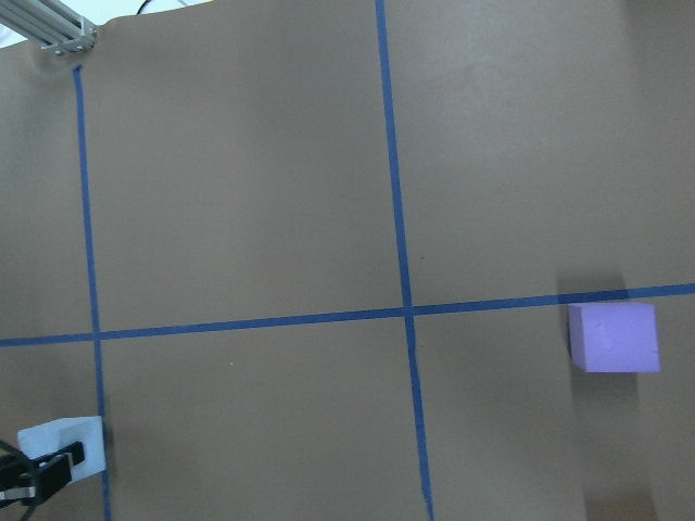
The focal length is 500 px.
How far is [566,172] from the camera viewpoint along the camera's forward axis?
0.523 m

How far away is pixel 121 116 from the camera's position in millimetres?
652

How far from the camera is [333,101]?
0.585 m

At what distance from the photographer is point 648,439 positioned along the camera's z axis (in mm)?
495

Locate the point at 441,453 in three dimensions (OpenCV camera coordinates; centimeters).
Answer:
(10.1, 21.0, 53.9)

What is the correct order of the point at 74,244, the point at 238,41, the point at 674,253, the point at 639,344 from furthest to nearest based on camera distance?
the point at 74,244 > the point at 238,41 > the point at 674,253 > the point at 639,344

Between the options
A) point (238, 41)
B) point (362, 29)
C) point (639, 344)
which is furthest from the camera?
point (238, 41)

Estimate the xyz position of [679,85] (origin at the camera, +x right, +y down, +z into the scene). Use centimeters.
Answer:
(33.3, -17.4, 50.1)

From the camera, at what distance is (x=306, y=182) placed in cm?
59.1

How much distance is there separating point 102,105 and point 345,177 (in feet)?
1.145

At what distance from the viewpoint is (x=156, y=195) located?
2.101ft

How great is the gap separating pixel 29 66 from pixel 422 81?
54.7cm

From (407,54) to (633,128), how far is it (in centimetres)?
25.0

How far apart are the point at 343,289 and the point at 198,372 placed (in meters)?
0.213

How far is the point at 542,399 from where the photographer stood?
0.520m

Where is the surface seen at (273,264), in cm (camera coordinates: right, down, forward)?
(-8.9, 0.7, 59.9)

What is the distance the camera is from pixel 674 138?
1.641ft

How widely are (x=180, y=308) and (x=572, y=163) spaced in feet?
1.588

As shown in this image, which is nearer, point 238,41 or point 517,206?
point 517,206

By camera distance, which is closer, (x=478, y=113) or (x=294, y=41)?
(x=478, y=113)

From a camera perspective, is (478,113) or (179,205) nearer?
(478,113)

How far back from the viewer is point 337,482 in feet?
1.854

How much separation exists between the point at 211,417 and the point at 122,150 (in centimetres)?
36.0
